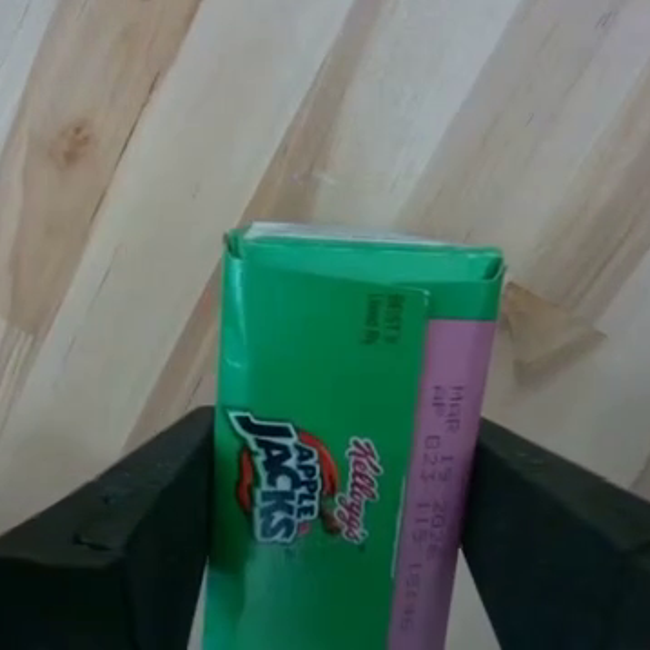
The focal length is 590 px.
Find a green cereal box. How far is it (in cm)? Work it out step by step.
Position in the image: (327, 414)
Edge pixels: (214, 434), (472, 450)
Apparent span = sqrt((472 - 214)**2 + (450 - 434)**2) = 258 px
Actual span ~ 3.9 cm
Distance from the camera = focal length * actual span / apparent span = 590 * 3.9 / 258 = 8.9 cm
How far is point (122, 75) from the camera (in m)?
0.198
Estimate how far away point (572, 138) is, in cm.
19.3
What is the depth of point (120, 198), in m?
0.207
